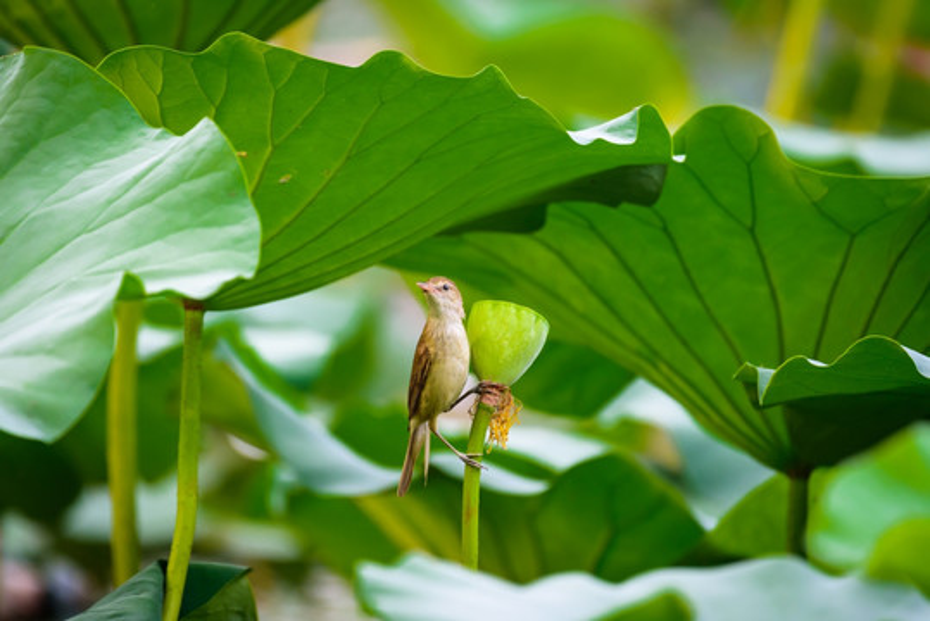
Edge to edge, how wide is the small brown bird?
Around 4 centimeters
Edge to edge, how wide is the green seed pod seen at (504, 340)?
Around 7 centimeters
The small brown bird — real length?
Around 18 centimeters
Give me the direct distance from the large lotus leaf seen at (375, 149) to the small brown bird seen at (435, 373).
Around 22 centimeters
